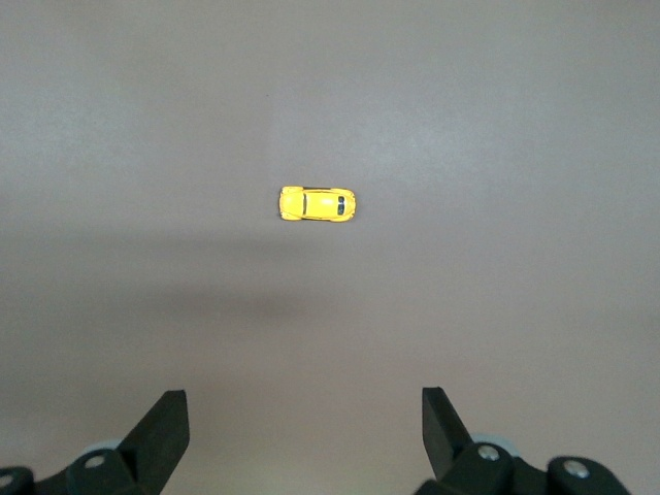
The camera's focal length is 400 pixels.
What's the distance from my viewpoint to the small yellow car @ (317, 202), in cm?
Its depth is about 53.7 cm.

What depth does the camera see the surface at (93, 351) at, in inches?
It's about 24.0 in away.

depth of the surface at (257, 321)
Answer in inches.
I'd estimate 23.6 in.

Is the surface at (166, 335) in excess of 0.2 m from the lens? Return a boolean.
True

